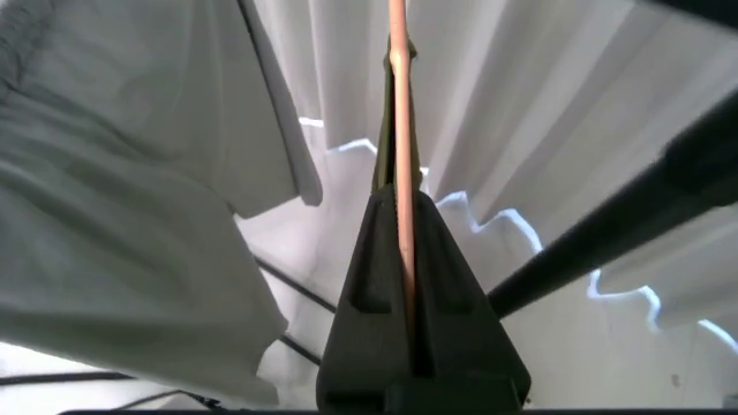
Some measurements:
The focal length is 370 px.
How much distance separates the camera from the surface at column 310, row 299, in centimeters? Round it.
About 113 centimeters.
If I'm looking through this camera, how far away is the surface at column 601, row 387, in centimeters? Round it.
About 107 centimeters.
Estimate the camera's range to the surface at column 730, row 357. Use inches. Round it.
About 44 inches.
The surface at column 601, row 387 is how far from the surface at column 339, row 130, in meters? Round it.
About 1.14 meters.
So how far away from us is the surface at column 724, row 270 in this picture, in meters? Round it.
About 0.87 meters.
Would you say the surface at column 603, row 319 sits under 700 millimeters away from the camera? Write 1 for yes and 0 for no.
0
